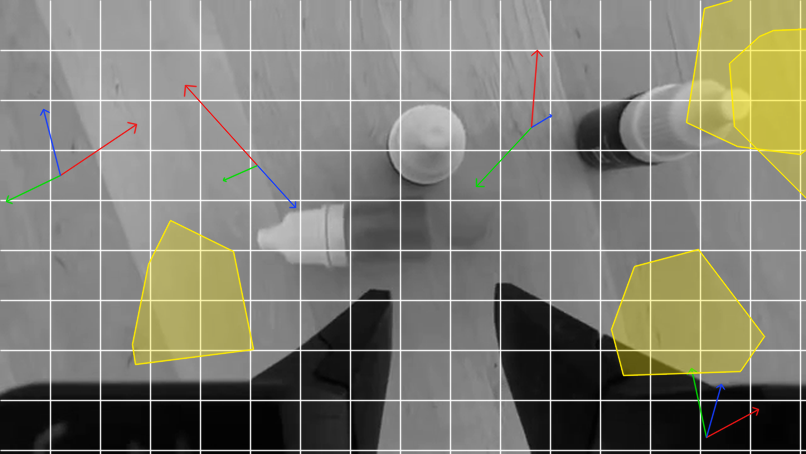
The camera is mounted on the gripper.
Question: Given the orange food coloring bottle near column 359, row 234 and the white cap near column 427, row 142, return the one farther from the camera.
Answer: The orange food coloring bottle sits farther back.

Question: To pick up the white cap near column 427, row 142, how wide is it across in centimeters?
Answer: Probably around 1.7cm.

